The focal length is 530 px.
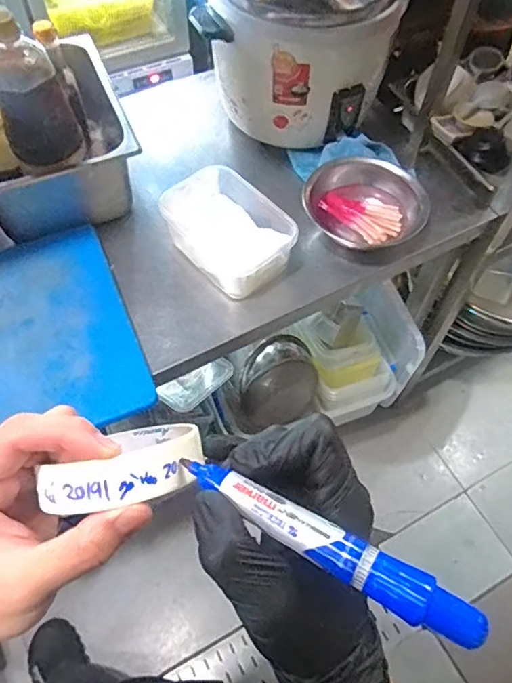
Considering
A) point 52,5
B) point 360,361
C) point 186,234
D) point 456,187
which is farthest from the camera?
point 52,5

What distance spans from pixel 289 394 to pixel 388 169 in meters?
0.50

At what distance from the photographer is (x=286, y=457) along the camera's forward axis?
247 millimetres

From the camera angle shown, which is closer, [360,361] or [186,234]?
[186,234]

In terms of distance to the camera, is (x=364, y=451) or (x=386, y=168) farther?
(x=364, y=451)

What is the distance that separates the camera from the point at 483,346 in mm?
1347

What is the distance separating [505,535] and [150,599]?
949 mm

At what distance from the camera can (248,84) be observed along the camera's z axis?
92.3 centimetres

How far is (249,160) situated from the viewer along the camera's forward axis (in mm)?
1010

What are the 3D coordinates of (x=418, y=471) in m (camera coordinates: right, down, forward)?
(0.461, 0.369, 1.511)

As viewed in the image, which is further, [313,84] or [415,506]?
[415,506]

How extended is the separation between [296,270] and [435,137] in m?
0.38

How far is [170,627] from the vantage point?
1.31 m

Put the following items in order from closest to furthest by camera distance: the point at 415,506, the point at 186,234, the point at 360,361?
the point at 186,234
the point at 360,361
the point at 415,506

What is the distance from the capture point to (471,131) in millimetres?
955

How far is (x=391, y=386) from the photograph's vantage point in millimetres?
1240

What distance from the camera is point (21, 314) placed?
2.554 feet

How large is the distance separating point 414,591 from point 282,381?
0.91m

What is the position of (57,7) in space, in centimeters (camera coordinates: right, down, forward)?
(-61.2, -103.2, 164.9)

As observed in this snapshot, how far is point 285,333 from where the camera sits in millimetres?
1229

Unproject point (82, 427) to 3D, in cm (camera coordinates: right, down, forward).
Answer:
(-7.9, 4.0, 24.5)

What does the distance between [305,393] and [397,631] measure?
667 millimetres

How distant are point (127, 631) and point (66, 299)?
0.92 m
